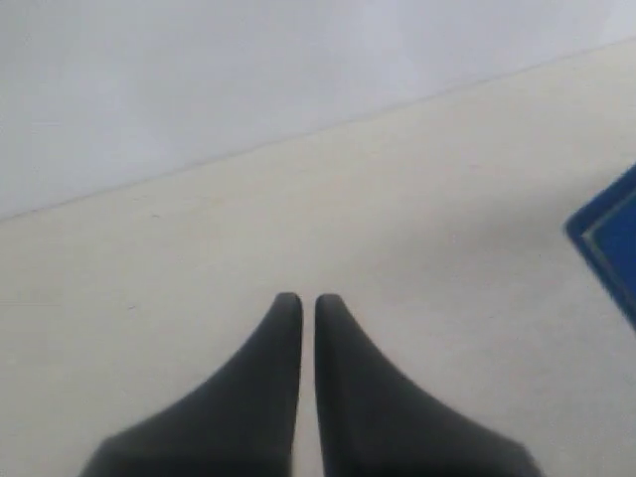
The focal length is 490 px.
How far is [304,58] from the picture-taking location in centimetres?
48.3

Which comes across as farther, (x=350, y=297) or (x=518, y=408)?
(x=350, y=297)

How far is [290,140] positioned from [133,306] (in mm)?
246

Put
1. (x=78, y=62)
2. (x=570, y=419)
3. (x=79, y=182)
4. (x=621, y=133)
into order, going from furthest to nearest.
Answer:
(x=621, y=133), (x=79, y=182), (x=78, y=62), (x=570, y=419)

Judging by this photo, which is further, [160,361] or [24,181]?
[24,181]

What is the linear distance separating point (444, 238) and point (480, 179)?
9.4 centimetres

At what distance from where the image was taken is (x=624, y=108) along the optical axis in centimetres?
58.3

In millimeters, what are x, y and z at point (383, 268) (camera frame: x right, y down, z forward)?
(58, 45, 421)

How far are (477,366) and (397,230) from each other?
140 mm

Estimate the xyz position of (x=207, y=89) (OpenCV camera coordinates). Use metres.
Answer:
(-0.102, -0.118, 0.459)

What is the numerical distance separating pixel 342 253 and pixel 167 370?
0.170m

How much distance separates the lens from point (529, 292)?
403 mm

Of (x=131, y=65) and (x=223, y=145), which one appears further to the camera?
(x=223, y=145)

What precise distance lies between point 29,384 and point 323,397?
346 mm

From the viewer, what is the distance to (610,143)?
0.537 metres

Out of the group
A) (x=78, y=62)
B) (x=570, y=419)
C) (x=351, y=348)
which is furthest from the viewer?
(x=78, y=62)

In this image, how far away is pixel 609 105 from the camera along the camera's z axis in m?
0.588

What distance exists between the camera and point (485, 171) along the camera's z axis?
507mm

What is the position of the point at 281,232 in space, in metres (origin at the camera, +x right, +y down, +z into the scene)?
(-0.032, 0.014, 0.451)

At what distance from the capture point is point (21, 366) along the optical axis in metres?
0.363

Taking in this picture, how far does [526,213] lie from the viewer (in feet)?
1.526

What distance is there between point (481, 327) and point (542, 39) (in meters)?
0.411

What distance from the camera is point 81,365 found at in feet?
1.192
